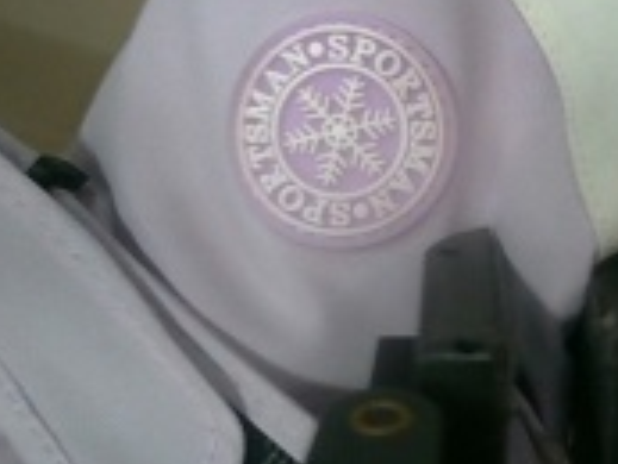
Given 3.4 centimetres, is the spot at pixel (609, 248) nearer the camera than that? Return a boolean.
False
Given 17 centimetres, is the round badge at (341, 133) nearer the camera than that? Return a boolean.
True
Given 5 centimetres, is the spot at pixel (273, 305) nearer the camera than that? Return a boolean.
False
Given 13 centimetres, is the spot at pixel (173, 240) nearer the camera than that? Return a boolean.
True
